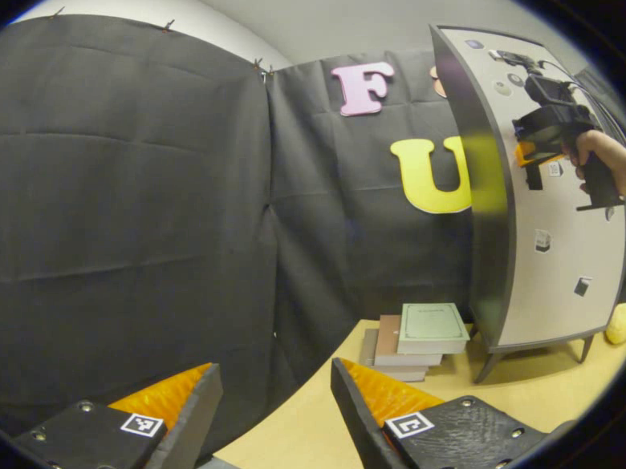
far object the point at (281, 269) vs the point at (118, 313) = The point at (281, 269)
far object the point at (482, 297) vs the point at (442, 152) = The point at (442, 152)
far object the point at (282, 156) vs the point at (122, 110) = The point at (282, 156)
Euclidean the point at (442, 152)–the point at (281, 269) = 88.1cm
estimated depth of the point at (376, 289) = 99.3cm
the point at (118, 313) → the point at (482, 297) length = 95.5cm
